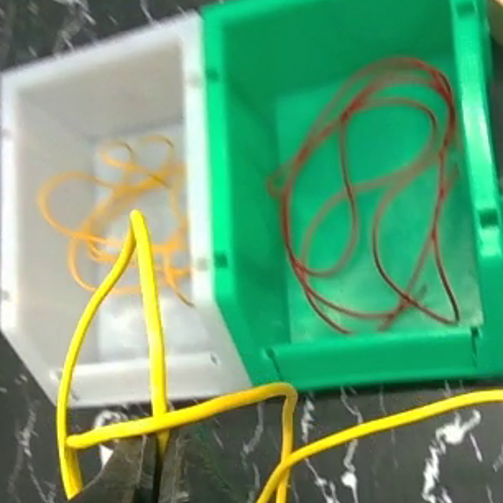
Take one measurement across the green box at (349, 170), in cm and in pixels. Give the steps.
Actual span: about 11.9 cm
Endpoints: (212, 180), (494, 161)
Span in pixels = sqrt((494 - 212)^2 + (180 - 161)^2) = 283 px
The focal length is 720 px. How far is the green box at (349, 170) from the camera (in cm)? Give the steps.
Distance from the camera = focal length * actual span / span in pixels = 720 * 11.9 / 283 = 30.3 cm
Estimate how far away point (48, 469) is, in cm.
44.2
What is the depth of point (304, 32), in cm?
34.1
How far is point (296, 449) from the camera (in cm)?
37.7
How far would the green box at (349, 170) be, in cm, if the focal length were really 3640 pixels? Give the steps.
Distance from the camera = focal length * actual span / span in pixels = 3640 * 11.9 / 283 = 153.1 cm
